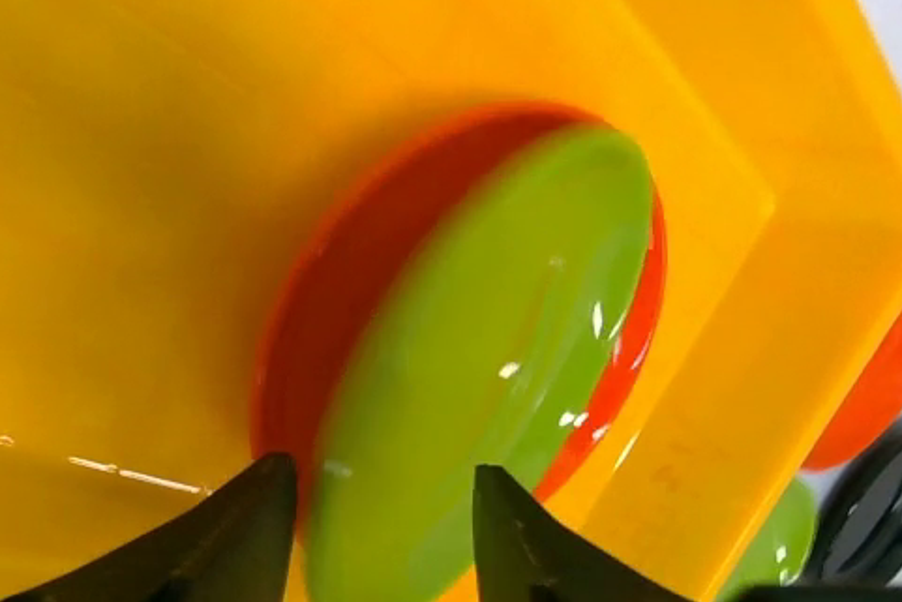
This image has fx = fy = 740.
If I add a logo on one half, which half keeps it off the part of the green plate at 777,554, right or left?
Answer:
Left
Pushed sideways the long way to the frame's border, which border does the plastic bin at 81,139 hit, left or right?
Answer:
Right
